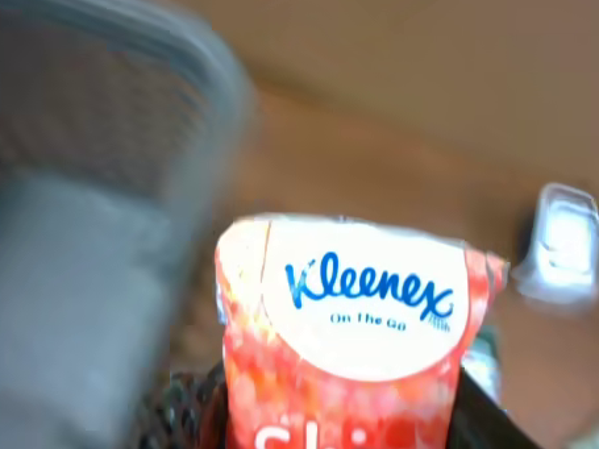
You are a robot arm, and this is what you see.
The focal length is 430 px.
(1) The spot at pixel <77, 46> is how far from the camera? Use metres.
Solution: about 0.325 m
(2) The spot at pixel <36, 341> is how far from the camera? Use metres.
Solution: about 0.425 m
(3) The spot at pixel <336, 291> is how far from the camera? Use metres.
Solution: about 0.073 m
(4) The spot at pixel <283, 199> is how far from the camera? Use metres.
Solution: about 0.572 m
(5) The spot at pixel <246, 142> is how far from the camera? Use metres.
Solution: about 0.600 m
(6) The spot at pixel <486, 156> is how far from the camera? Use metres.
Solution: about 0.651 m
